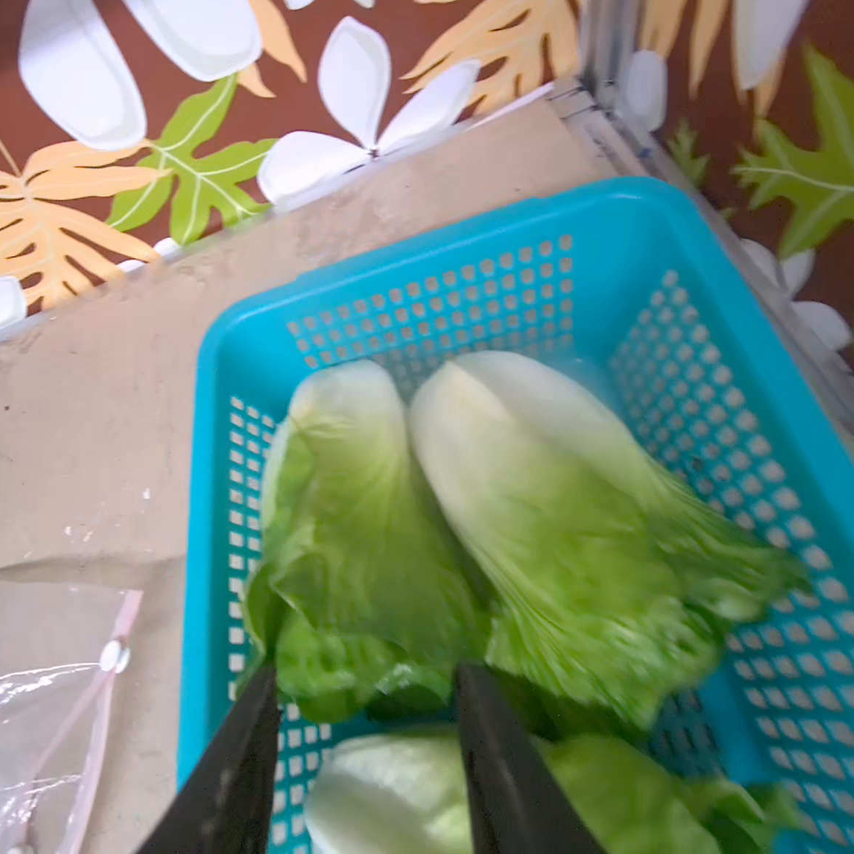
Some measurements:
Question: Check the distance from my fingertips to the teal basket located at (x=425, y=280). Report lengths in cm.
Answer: 22.2 cm

